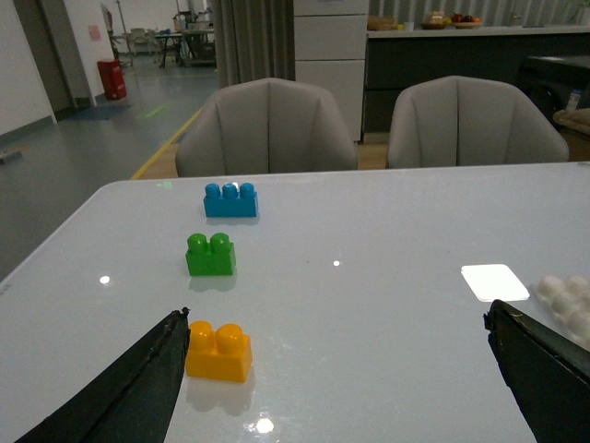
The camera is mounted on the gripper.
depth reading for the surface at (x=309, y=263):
0.57 m
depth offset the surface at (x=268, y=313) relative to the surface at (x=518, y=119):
-0.50 m
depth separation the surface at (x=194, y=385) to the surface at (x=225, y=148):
0.69 m
